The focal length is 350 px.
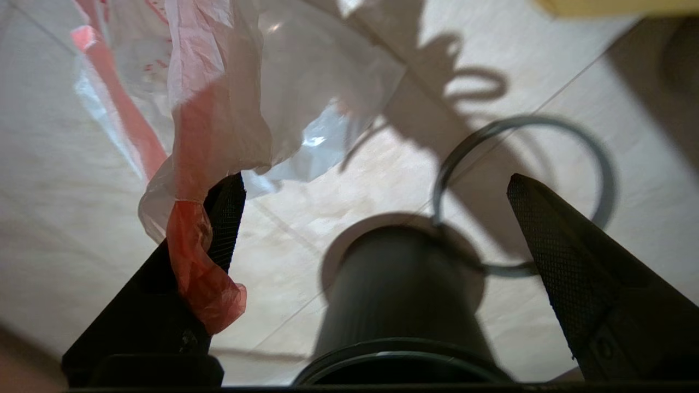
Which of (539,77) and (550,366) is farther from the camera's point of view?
(550,366)

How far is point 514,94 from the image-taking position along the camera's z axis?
0.46 m

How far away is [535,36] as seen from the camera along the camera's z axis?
16.85 inches

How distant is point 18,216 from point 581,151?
3.062ft

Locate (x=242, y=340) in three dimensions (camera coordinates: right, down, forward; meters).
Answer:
(-0.215, 0.293, 0.701)

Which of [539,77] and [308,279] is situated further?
[308,279]

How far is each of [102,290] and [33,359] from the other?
0.23 metres

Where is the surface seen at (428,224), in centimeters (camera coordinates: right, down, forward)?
(12.5, 4.6, 55.2)

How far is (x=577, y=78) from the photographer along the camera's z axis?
0.44 meters

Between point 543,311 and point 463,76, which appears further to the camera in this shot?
point 543,311

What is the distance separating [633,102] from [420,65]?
0.923ft

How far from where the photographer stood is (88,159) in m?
0.57

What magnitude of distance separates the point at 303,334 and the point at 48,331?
1.854 feet

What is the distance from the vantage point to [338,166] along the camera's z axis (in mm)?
528

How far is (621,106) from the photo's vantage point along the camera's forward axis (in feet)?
1.48

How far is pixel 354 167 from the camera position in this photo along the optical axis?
52.5 cm

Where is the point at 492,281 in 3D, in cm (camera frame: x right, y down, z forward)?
(23.9, 14.4, 58.2)

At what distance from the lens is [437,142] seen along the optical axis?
19.49 inches

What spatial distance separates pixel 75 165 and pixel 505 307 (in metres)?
0.76

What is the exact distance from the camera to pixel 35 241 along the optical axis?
652 millimetres

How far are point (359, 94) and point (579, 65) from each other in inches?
10.99
